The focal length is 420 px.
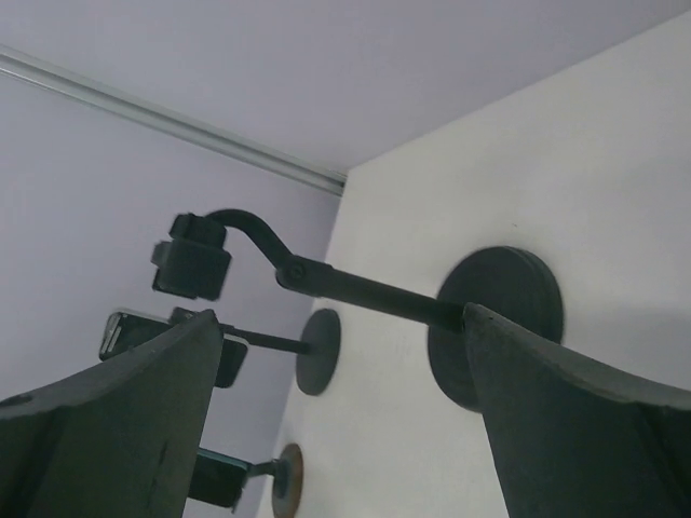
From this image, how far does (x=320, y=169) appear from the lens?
0.676 meters

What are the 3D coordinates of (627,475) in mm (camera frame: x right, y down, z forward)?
(43, 32, 64)

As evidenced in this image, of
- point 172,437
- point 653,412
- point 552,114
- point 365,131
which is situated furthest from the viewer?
point 365,131

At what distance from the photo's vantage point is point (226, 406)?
2.177 ft

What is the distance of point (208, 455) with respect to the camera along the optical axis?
0.483 metres

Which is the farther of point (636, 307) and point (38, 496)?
point (636, 307)

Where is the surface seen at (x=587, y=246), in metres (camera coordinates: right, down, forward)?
(0.137, -0.010, 0.238)

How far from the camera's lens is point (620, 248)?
0.719 feet

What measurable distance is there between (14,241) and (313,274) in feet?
1.740

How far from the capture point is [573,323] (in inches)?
9.14

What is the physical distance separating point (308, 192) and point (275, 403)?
1.156 ft

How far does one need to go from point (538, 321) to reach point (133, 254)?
21.95 inches

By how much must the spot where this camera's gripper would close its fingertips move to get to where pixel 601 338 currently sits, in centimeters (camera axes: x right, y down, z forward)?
(13.3, 2.0, 6.6)

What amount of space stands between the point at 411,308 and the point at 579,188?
125 millimetres

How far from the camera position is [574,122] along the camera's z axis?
27.0 cm

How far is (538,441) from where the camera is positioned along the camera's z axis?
0.306 feet

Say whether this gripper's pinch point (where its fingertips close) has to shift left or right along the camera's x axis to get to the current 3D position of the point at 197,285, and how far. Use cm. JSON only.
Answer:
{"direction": "left", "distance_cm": 6.2}

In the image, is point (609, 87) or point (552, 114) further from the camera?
point (552, 114)

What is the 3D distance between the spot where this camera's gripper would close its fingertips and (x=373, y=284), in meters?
0.099

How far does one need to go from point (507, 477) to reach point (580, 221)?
184mm

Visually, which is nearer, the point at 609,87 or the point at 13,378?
the point at 609,87

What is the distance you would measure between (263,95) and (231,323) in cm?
35.0

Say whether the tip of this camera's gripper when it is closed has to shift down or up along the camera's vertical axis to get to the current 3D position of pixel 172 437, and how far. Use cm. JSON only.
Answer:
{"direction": "down", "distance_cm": 2.6}

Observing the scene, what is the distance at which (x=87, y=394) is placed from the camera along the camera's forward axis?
76mm

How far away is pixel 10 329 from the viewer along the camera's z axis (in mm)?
552

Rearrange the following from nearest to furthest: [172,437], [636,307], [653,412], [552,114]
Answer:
[653,412], [172,437], [636,307], [552,114]

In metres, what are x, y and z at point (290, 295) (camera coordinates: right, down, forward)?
(-0.092, 0.051, 0.698)
